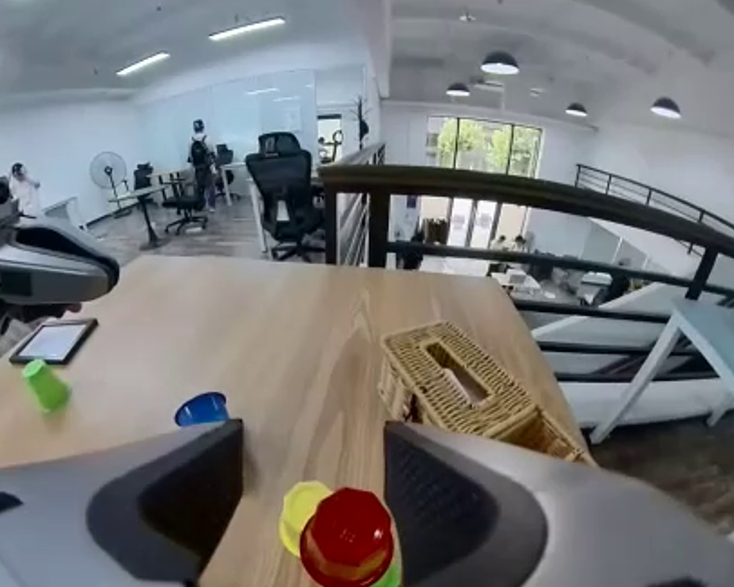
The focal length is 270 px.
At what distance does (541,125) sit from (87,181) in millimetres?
10027

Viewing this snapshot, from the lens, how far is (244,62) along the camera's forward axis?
3878 millimetres

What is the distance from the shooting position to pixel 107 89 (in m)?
3.250

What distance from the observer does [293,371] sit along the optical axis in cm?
44.0

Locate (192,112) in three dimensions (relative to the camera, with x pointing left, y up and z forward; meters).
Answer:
(3.471, 3.836, 4.318)

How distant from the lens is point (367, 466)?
0.314 meters

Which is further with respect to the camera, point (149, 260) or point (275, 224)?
point (275, 224)

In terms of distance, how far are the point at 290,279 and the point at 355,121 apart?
5.086 meters

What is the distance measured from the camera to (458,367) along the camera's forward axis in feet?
1.142

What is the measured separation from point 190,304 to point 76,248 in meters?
0.496

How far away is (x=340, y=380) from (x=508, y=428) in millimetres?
256

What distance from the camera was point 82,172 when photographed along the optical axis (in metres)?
3.334

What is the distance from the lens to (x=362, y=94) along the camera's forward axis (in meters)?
4.406

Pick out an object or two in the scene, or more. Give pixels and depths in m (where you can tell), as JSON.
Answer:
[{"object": "red cup", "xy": [349, 535]}, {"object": "yellow cup", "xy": [302, 512], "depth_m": 0.198}]

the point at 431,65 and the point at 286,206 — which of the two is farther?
the point at 431,65

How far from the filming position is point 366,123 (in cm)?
431.6

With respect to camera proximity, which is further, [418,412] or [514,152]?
[514,152]

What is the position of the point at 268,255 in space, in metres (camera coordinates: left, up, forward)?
(1.031, 0.407, 2.735)
